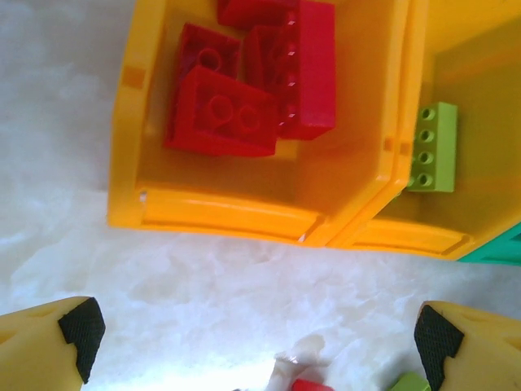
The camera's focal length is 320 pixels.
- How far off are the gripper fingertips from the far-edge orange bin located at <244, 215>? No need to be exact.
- 3 in
